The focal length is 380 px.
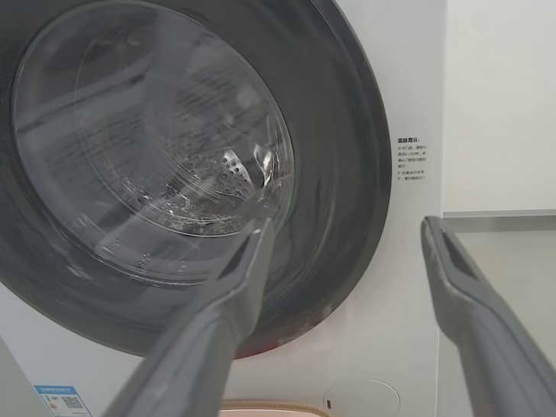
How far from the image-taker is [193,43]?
0.394 metres

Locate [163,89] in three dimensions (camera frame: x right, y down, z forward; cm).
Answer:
(-11.9, -12.7, 44.0)

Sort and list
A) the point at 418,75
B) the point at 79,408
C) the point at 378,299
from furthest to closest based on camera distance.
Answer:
the point at 79,408 → the point at 378,299 → the point at 418,75

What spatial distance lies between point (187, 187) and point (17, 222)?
0.623 feet

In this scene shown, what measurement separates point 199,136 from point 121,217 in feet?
0.492

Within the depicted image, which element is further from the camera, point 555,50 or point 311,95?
point 555,50

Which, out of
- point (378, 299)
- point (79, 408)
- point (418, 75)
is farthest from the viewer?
point (79, 408)

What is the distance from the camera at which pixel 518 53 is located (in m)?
0.776

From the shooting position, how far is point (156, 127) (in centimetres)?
46.7

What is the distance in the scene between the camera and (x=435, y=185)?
0.382 metres

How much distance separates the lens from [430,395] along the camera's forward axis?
50.6 centimetres

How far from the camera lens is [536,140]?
0.840m

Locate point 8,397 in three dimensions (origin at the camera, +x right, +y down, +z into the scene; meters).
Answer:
(-0.526, 0.374, 0.834)

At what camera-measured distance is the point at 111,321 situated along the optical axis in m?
0.498

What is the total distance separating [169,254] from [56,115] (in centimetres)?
19.4

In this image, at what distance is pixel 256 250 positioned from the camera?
0.104m

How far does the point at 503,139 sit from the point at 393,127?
669 mm

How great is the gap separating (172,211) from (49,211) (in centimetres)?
13.4

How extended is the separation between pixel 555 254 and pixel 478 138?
0.369 metres

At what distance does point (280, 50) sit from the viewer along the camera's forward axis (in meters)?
0.347

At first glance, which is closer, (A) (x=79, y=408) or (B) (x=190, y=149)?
(B) (x=190, y=149)

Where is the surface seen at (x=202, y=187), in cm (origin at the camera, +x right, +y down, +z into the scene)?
(-8.7, -2.5, 48.7)

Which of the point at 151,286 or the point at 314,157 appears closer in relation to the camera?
the point at 314,157
